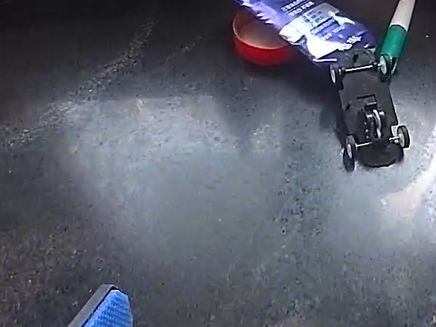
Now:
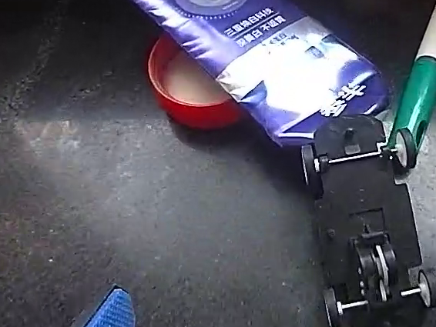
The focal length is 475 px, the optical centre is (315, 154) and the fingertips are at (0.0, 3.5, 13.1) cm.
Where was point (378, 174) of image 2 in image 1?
[373, 79]
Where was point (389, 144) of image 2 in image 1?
[377, 62]
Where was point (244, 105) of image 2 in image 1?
[295, 46]
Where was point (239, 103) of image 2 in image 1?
[292, 45]
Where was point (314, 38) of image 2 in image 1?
[331, 13]
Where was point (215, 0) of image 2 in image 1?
out of view
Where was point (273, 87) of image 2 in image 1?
[310, 38]
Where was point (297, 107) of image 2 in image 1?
[325, 47]
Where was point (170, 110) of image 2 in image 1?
[248, 53]
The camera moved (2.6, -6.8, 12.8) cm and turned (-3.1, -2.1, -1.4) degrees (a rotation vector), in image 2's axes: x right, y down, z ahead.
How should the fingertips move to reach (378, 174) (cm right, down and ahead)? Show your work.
In image 1: (373, 79)
Lens distortion: small
With the camera's turn undone = (373, 79) rotated by (3.1, 2.1, 1.4) degrees = (394, 54)
Parallax in y = 54 − 174 = -120 px
Pixels from centre = 54 − 154 = -100 px
Depth = (focal length × move down − pixels from centre × move ahead) / parallax = (475 × (-6.8) − (-100) × 12.8) / (-120) = (-3230 − (-1280)) / (-120) = -1950 / (-120) = 16.2 cm
Right of the camera = (x − centre x) × depth / focal length = (378 − 315) × 16.2 / 475 = 2.1 cm
Down from the camera = (y − centre y) × depth / focal length = (174 − 154) × 16.2 / 475 = 0.7 cm
From the fingertips = (right, down, depth) − fingertips = (2.1, 0.7, 16.2) − (0.0, 3.5, 13.1) = (2.1, -2.8, 3.1) cm
Between the fingers? no
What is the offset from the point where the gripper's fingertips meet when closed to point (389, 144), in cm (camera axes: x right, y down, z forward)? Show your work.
In image 1: (377, 62)
Lens distortion: small
With the camera's turn undone = (377, 62) rotated by (3.1, 2.1, 1.4) degrees = (398, 36)
Parallax in y = 36 − 144 = -108 px
Pixels from centre = 36 − 154 = -118 px
Depth = (focal length × move down − pixels from centre × move ahead) / parallax = (475 × (-6.8) − (-118) × 12.8) / (-108) = (-3230 − (-1510.4)) / (-108) = -1719.6 / (-108) = 15.9 cm
Right of the camera = (x − centre x) × depth / focal length = (389 − 315) × 15.9 / 475 = 2.5 cm
Down from the camera = (y − centre y) × depth / focal length = (144 − 154) × 15.9 / 475 = -0.3 cm
From the fingertips = (right, down, depth) − fingertips = (2.5, -0.3, 15.9) − (0.0, 3.5, 13.1) = (2.5, -3.8, 2.8) cm
Between the fingers? no
